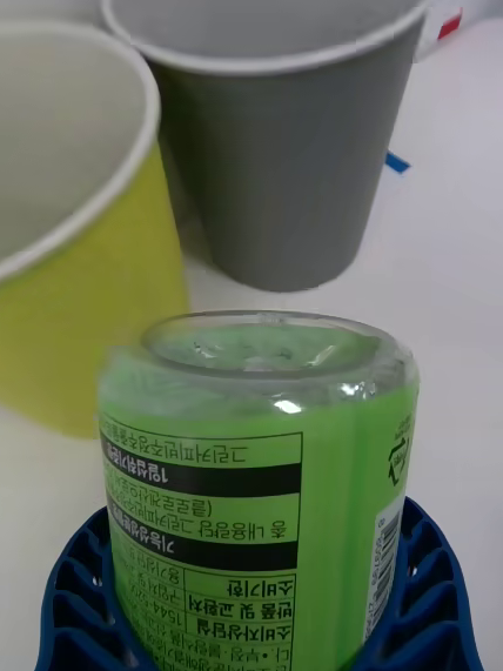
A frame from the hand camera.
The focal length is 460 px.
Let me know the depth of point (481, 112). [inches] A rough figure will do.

22 inches

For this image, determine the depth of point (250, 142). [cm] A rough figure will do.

29 centimeters

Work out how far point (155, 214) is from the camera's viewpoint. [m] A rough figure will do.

0.25 meters

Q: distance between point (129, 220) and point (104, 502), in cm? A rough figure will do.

24 centimeters

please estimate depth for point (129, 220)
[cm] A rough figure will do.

22 centimeters

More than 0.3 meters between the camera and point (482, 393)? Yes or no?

Yes

